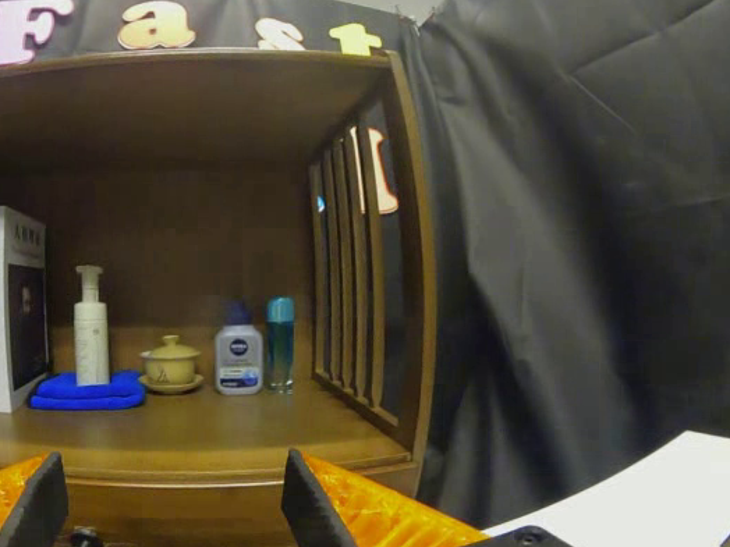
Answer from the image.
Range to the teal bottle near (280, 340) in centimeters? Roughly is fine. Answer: 58 cm.
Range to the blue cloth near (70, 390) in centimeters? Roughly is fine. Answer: 42 cm.
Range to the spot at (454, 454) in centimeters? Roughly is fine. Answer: 109 cm.
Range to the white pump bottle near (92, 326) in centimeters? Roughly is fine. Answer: 48 cm.
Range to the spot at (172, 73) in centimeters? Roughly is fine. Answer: 34 cm.
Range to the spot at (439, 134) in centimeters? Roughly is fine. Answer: 141 cm.
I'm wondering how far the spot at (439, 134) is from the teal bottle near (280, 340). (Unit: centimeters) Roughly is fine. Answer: 109 cm.
